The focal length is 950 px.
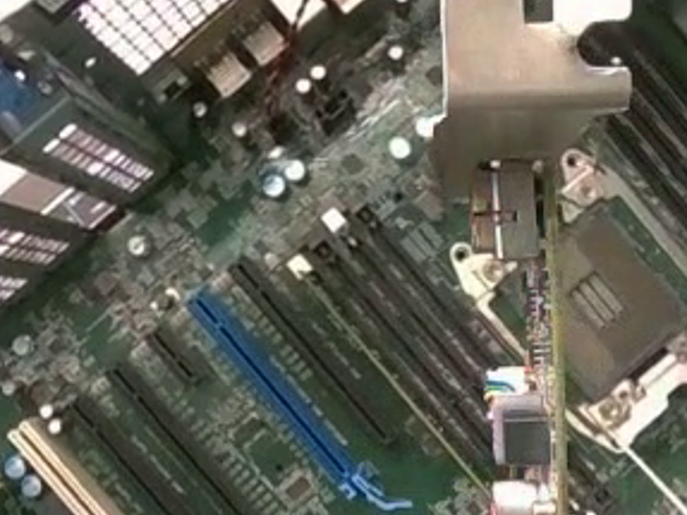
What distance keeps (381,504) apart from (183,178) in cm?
14.5

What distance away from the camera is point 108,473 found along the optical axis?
1.206 ft

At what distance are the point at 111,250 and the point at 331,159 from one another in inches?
3.59

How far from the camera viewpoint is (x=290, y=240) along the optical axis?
0.37 metres

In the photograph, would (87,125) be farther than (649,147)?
No

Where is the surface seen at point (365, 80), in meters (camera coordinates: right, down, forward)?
(0.009, -0.067, 0.371)

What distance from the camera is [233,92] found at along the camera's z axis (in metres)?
0.36

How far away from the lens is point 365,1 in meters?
0.35

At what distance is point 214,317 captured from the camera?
363mm

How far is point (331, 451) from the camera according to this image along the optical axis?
0.35 meters

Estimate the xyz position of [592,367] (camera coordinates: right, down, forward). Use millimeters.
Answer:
(95, 42, 350)

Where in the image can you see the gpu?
(515,468)

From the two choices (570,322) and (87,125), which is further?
(570,322)

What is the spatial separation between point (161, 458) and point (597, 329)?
6.87 inches

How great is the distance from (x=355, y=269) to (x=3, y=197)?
5.01 inches

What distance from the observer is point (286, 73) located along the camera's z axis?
14.46 inches

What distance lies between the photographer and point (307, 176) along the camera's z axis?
1.208 ft
